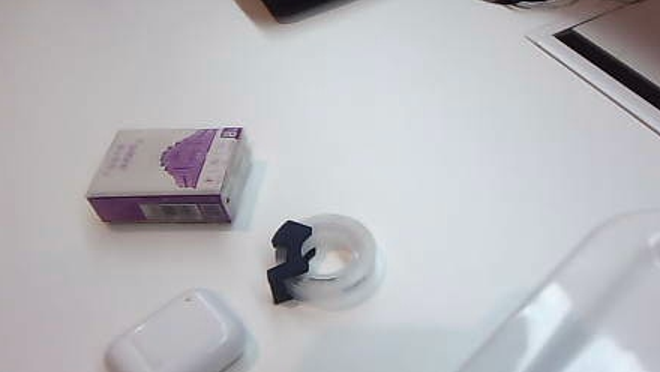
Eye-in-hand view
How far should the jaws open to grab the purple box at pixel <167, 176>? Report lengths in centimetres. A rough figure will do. Roughly 5 centimetres
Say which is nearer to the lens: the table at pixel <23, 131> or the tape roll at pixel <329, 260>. The tape roll
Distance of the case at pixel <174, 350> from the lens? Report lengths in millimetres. Roughly 293 millimetres
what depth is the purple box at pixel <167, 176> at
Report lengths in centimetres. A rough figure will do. Roughly 36 centimetres
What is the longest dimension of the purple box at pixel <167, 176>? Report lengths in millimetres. Roughly 81 millimetres
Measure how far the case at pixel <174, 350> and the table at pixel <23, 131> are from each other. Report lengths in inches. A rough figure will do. Roughly 10 inches
